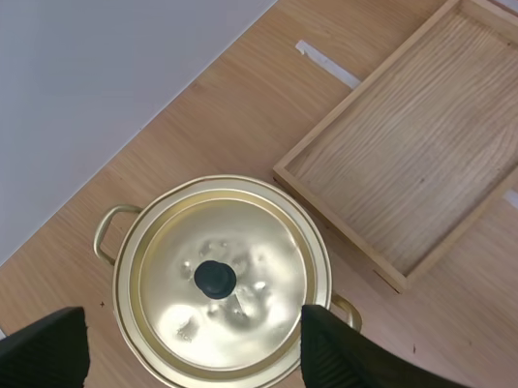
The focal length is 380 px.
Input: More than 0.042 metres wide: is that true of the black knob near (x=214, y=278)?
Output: no
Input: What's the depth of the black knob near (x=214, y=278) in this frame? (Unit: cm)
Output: roughly 26.3 centimetres
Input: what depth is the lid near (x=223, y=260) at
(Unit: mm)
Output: roughly 289 millimetres
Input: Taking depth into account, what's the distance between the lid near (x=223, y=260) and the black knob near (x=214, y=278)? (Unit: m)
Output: roughly 0.028 metres
